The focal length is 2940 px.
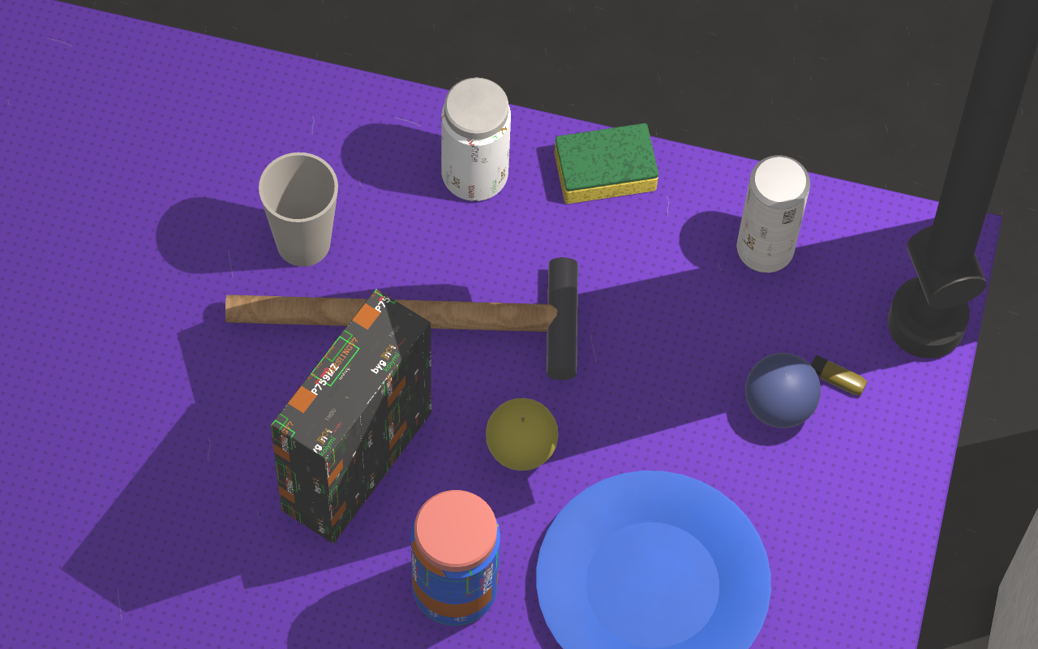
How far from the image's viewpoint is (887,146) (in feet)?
12.410

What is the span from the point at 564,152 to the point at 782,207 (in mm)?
236

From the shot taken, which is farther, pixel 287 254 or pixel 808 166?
pixel 808 166

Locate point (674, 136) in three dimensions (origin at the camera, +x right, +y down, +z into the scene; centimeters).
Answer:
(20.0, -24.2, 378.1)

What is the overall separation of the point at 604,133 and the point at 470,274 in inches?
7.16

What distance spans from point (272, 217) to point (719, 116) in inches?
51.54

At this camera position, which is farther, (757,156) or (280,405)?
(757,156)

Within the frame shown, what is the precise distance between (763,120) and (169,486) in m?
1.422

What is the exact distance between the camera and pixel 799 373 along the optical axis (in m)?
2.573

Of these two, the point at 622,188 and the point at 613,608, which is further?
the point at 622,188

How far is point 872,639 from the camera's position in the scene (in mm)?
2537

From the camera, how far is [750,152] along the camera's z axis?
3.774 metres

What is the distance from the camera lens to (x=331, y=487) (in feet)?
8.048

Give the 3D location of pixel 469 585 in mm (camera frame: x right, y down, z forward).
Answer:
(-41, 217, 2443)

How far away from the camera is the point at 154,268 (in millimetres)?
2674

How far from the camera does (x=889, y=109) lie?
12.489ft

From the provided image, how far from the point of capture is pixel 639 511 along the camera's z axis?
2.575 meters

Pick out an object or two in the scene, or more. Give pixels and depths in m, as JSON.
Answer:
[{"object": "jar", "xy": [455, 557], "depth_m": 2.409}, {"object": "plug", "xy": [838, 376], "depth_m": 2.628}]
